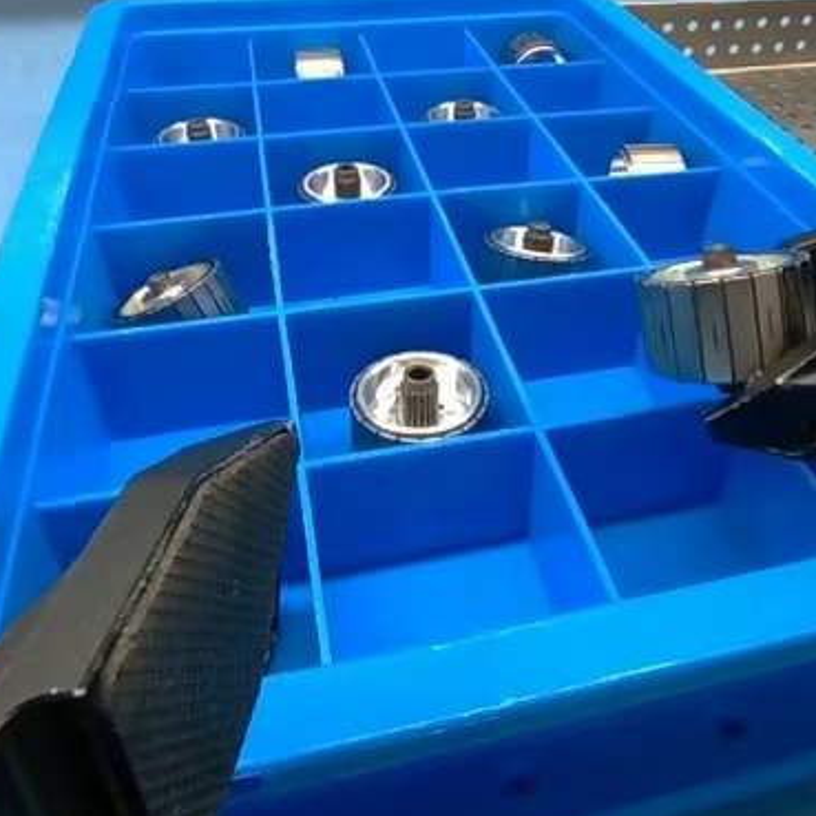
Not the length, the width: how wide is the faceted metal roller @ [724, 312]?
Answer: Approximately 3.7 centimetres
